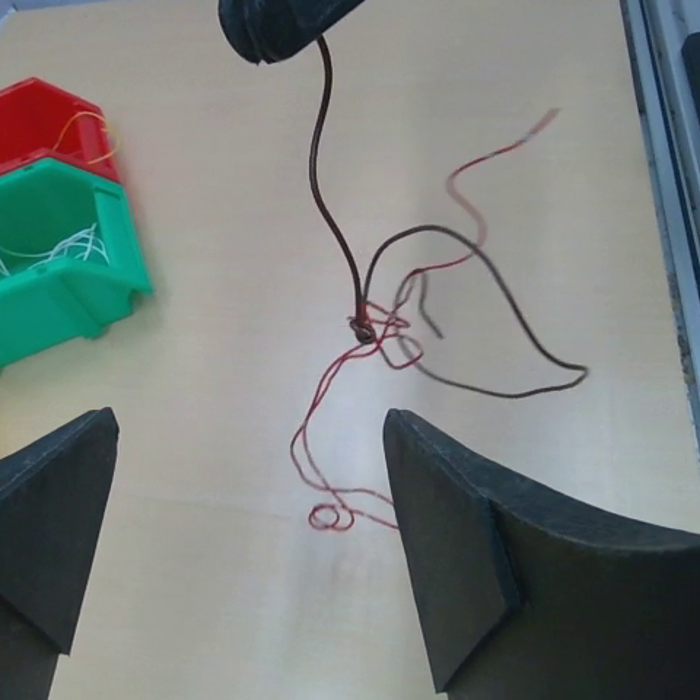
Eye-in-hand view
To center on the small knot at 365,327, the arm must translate right.
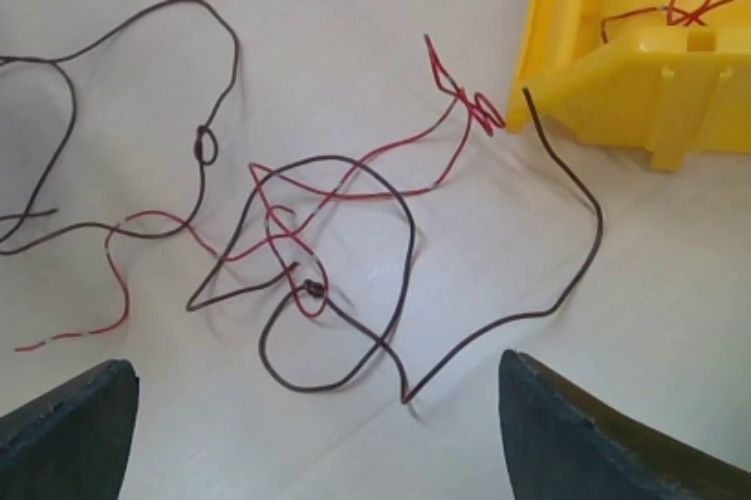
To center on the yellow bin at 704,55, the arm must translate right.
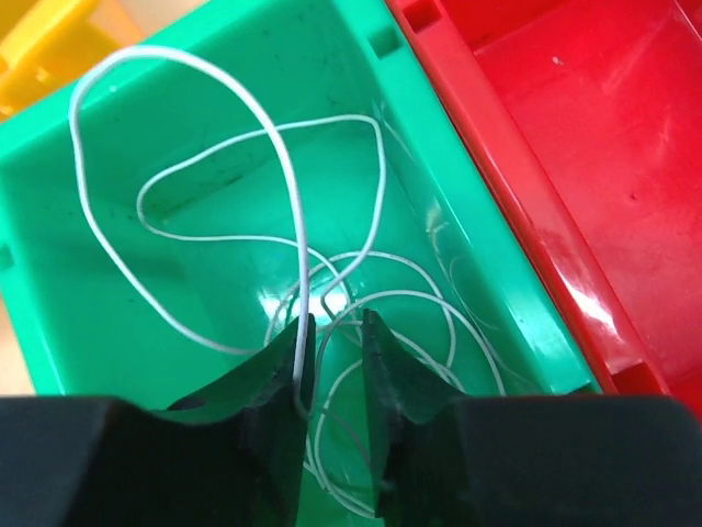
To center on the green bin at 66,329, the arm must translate left.
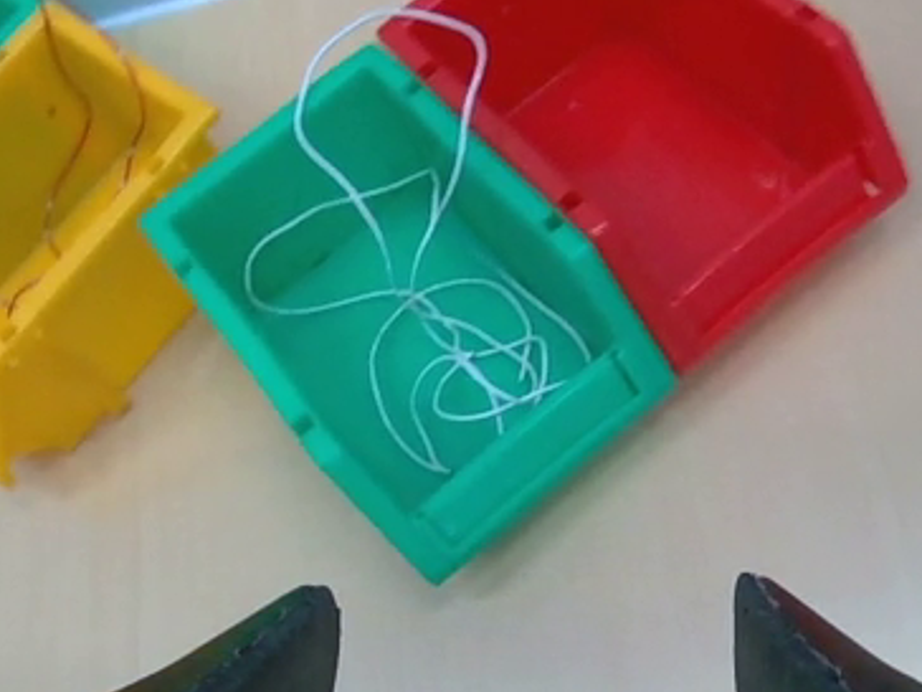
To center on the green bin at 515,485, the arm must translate left.
